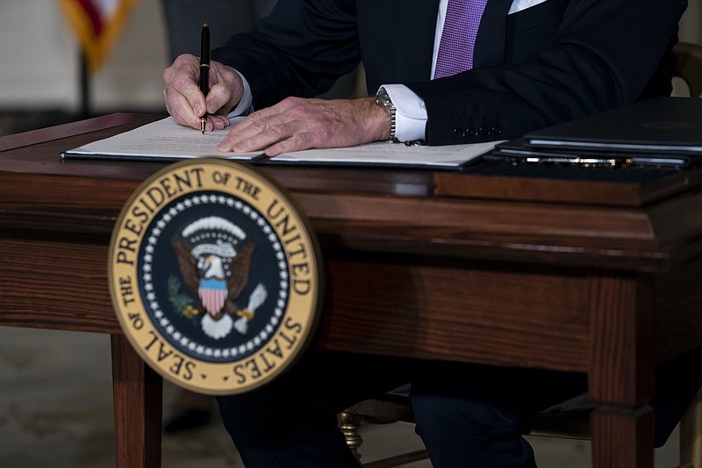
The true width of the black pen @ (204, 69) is one centimetre.
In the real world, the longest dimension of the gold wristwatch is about six centimetres.
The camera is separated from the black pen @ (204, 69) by two hundred thirty-five centimetres.
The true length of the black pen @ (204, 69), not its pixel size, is fifteen centimetres.
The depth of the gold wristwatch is two hundred twelve centimetres.
